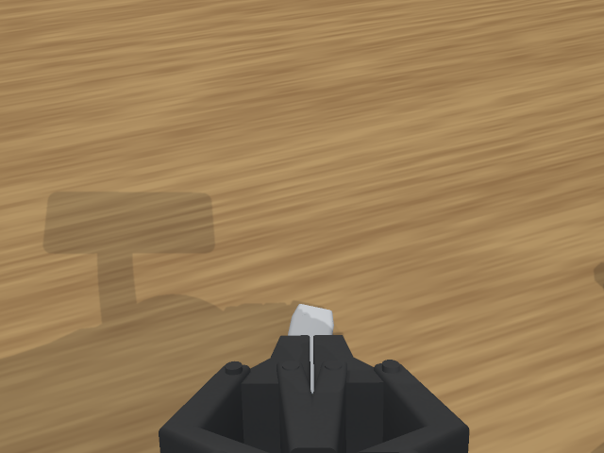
point (561, 207) horizontal offset from tool tip (m): 0.13 to the right
point (558, 365) side relative to gripper (left/right): right
end effector to point (561, 207) axial (m): 0.10
L/R of point (284, 193) w.r.t. gripper: left
approach-axis distance from fingertips to point (284, 193) (m): 0.10
forward TCP travel left to point (558, 365) (m): 0.05
